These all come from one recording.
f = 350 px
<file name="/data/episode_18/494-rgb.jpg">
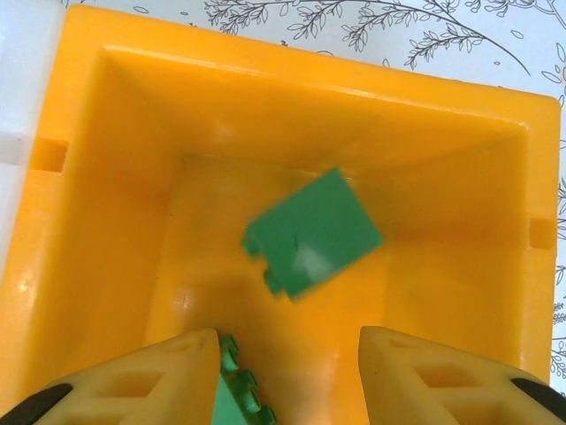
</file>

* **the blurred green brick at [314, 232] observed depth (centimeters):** 10.9
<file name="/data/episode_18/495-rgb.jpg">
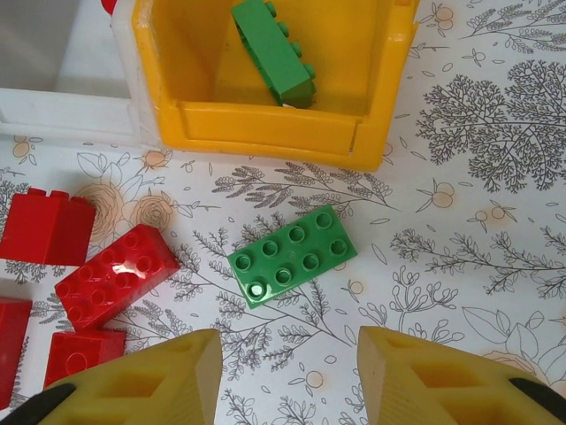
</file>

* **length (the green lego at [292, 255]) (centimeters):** 6.3
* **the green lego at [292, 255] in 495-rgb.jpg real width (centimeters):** 3.1
